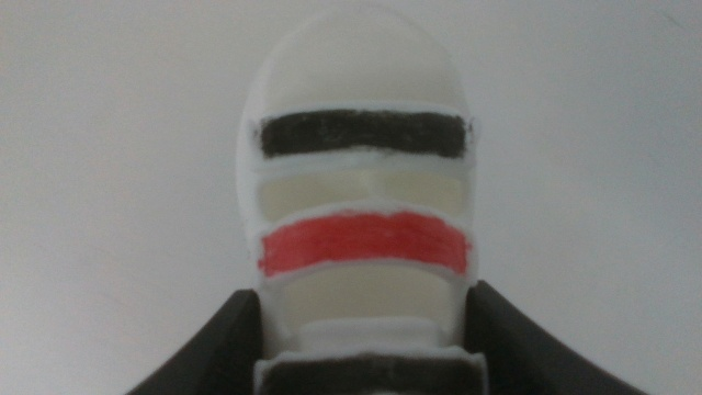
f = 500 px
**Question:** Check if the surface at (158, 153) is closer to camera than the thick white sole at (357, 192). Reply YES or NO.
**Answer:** NO

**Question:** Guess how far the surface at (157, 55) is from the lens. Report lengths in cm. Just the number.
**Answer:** 24.4

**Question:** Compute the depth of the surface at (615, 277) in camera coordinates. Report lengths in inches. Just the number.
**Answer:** 10.1

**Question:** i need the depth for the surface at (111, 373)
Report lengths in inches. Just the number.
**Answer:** 10.0

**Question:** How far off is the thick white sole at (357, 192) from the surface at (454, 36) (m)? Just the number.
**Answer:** 0.172

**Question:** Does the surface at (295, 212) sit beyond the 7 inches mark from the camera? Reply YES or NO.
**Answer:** NO

